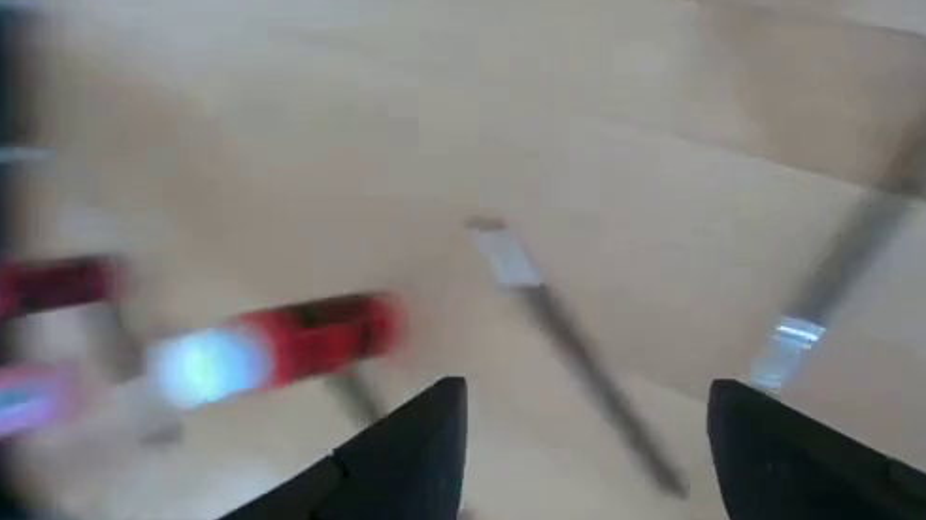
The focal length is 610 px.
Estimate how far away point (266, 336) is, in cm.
24.1
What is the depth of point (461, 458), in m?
0.10
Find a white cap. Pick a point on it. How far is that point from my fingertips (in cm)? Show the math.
Where the fingertips would meet: at (596, 404), depth ≈ 10.9 cm
White cap: at (210, 364), depth ≈ 22.1 cm
Forward = object depth − fingertip depth = 22.1 − 10.9 = 11.2 cm
Right of the fingertips ≈ -12.9 cm
Down from the fingertips ≈ 0.5 cm
Total distance = √(forward² + right² + down²) = √(11.2² + (-12.9)² + 0.5²) = 17.1 cm
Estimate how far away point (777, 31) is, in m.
0.20
